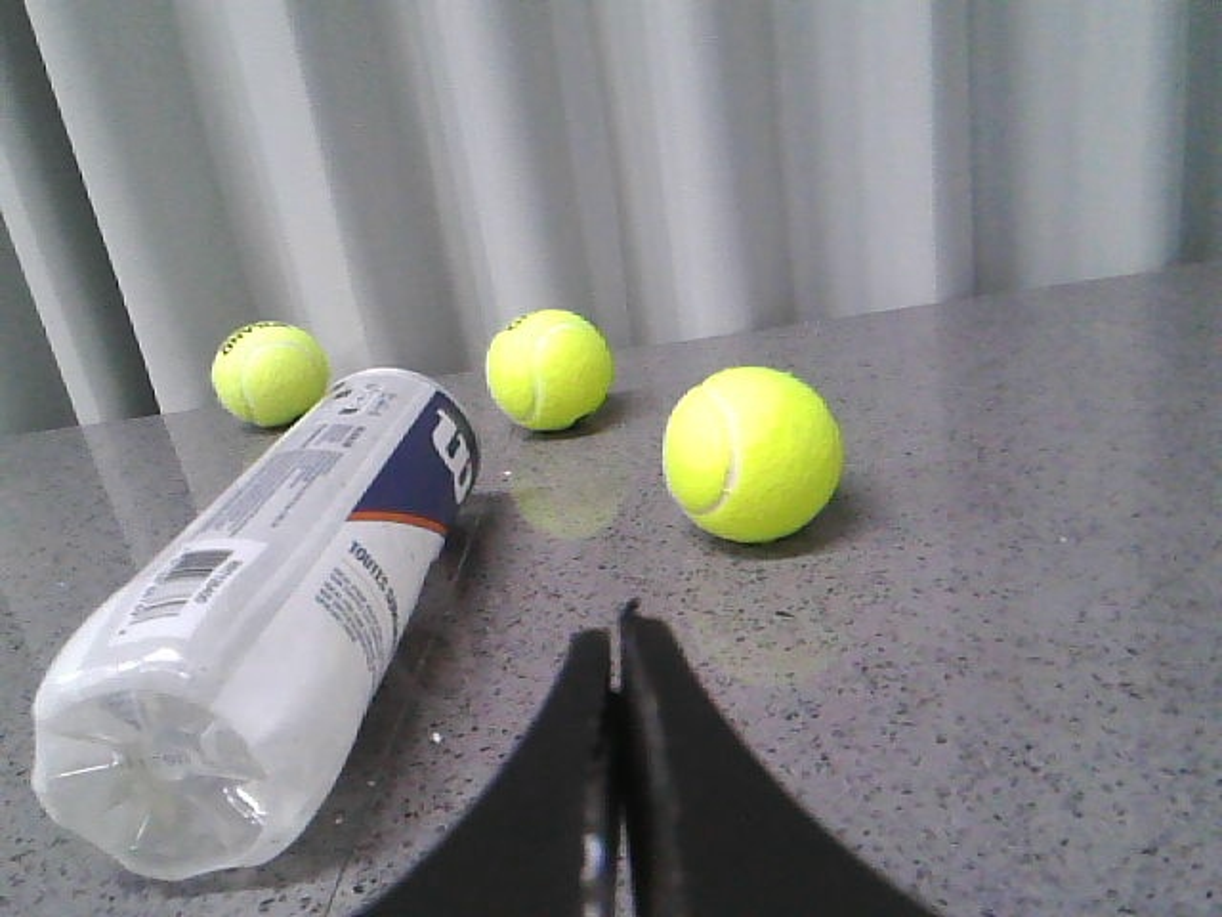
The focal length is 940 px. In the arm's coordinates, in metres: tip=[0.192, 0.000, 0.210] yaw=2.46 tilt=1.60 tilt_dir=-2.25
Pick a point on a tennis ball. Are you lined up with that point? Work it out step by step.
Tennis ball: at (753, 453)
Going straight down, the gripper lands: below the picture
Offset right in the picture ≈ 0.039 m
Offset up in the picture ≈ 0.212 m
Picture right, in the arm's axes = (cos(yaw), sin(yaw)) = (cos(2.46), sin(2.46)) = (-0.777, 0.630)
Picture up, in the arm's axes = (-sin(yaw), cos(yaw)) = (-0.630, -0.777)
Move = offset right × picture right + offset up × picture up = 0.039 × (-0.777, 0.630) + 0.212 × (-0.630, -0.777) = (-0.164, -0.140) m
Target = tip + move = (0.192, 0.000) + (-0.164, -0.140) = (0.028, -0.140) m
Length of the move = √((-0.164)² + (-0.140)²) = 0.216 m
Lined up (within 0.02 m)? 0.216 ≥ 0.02, so no
